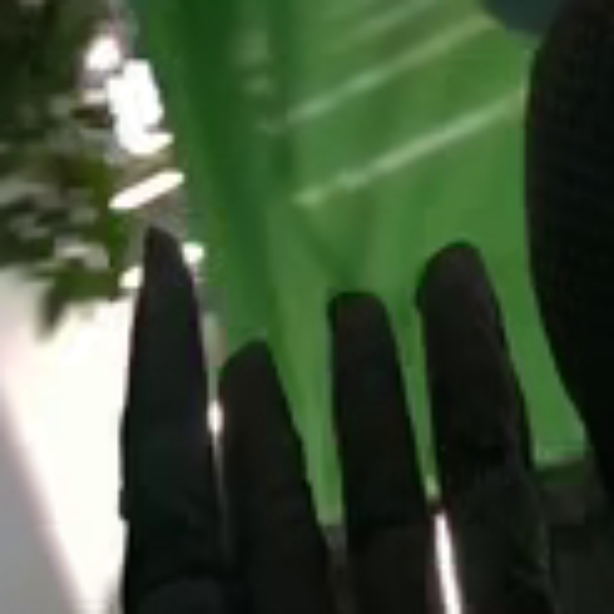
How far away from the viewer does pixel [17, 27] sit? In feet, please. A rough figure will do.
9 feet.
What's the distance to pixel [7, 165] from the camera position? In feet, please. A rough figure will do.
9 feet.
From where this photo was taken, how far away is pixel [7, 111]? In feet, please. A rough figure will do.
9 feet.
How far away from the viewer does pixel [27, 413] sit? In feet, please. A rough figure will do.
10 feet.
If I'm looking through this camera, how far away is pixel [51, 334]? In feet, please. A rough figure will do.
10 feet.
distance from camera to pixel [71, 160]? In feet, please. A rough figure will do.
10 feet.
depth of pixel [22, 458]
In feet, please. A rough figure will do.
10 feet.
